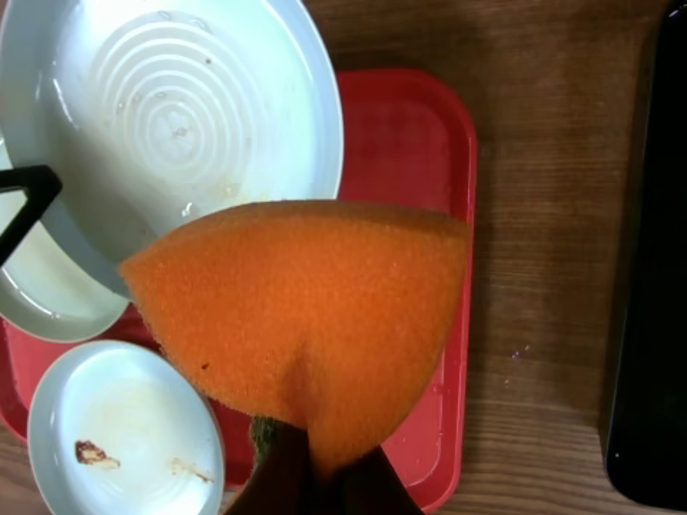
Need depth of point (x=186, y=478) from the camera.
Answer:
36.9 cm
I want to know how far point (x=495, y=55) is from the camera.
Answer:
26.5 cm
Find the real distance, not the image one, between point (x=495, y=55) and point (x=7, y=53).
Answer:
25.7 cm
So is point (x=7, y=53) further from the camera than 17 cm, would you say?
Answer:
Yes
